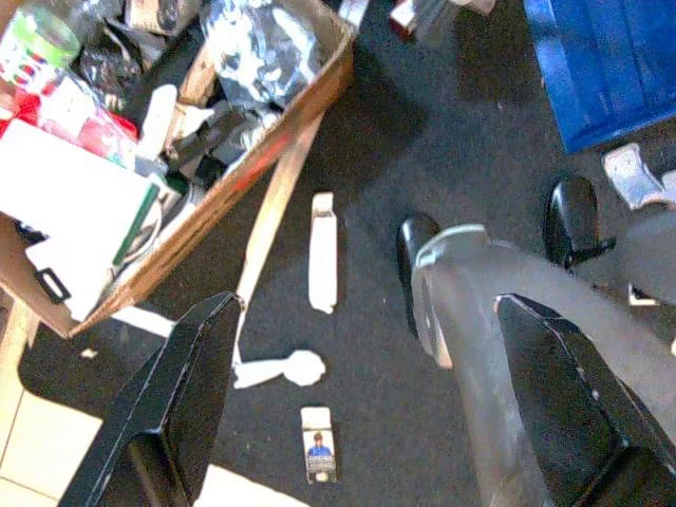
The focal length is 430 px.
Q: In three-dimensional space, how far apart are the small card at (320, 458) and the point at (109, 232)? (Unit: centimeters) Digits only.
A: 46.2
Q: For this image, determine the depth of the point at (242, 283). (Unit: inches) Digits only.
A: 25.9
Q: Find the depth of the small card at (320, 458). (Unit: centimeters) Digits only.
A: 67.5
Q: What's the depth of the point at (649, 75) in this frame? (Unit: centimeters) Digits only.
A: 58.3
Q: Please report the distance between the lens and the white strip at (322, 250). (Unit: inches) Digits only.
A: 24.3
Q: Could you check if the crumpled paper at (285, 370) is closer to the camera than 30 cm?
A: no
